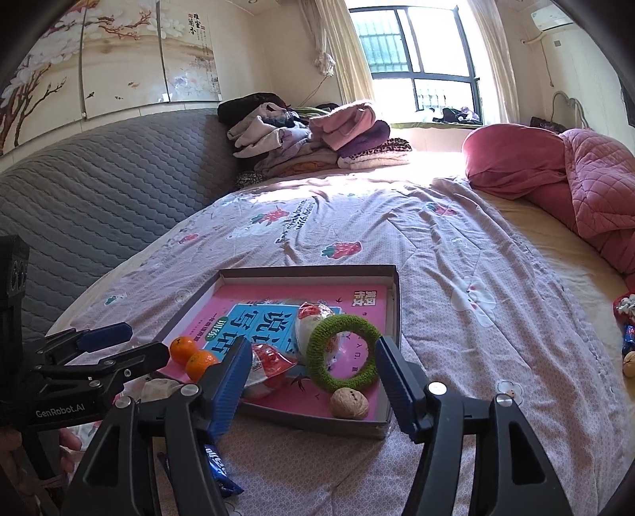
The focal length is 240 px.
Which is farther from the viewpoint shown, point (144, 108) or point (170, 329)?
point (144, 108)

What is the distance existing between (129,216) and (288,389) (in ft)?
2.999

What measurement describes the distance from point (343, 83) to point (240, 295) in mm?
2630

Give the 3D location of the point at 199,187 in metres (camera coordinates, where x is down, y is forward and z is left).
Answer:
(-0.454, 1.073, 0.583)

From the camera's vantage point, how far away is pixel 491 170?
54.4 cm

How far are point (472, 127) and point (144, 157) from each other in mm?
2990

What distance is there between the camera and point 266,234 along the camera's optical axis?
1.876 feet

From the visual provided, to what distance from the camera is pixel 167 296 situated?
0.401m

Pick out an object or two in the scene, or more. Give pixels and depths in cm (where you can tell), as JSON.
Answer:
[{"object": "grey padded headboard", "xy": [99, 190]}, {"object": "green ring", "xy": [343, 353]}, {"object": "shallow box", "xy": [391, 301]}, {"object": "walnut", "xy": [349, 403], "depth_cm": 16.6}, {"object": "blue cookie packet", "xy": [215, 466], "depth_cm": 14.3}]

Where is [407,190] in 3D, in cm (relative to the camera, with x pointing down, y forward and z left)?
(-25.7, 64.7, -27.0)

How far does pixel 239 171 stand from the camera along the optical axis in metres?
1.346

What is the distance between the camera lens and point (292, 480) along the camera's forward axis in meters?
0.144

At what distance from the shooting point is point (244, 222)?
670 millimetres

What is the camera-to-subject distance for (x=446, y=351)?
0.219 m

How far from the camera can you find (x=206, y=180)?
111.1 cm

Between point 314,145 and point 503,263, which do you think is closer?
point 503,263

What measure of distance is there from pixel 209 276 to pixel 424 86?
11.682 feet

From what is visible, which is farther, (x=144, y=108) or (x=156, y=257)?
(x=144, y=108)
